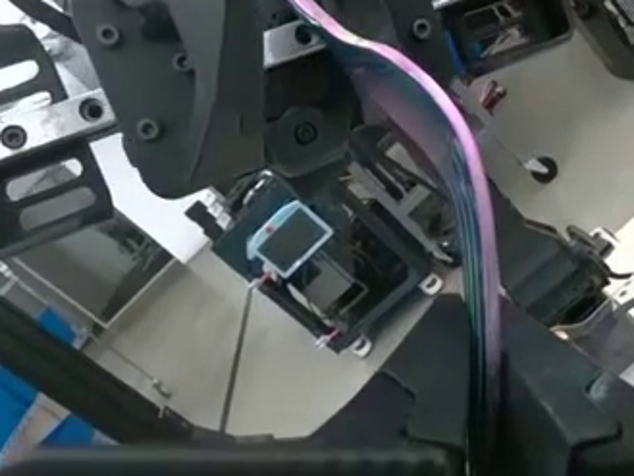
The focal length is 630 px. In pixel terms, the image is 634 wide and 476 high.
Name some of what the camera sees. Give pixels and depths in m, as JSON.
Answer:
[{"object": "pink fork", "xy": [422, 91], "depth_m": 0.099}]

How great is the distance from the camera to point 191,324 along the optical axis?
5.155m

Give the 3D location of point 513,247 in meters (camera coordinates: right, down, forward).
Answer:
(0.188, 0.009, 0.573)

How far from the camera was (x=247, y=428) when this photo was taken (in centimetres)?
325.6

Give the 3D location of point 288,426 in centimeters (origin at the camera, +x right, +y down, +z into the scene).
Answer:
(-11.7, 85.8, 292.2)

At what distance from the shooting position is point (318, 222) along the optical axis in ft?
8.699

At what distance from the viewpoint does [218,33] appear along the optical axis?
0.383 ft

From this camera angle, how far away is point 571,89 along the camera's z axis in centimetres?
315.6

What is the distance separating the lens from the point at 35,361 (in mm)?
554

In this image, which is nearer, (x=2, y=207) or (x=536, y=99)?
(x=2, y=207)

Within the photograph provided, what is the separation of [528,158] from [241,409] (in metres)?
2.010

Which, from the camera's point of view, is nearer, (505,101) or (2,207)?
(2,207)

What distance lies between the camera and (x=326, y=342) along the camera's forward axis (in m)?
2.927

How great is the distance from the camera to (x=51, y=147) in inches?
6.84

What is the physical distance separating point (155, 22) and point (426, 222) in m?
2.840

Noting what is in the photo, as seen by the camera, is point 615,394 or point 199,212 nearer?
point 615,394

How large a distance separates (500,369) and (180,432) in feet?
1.807

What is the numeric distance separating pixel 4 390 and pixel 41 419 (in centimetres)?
26.8
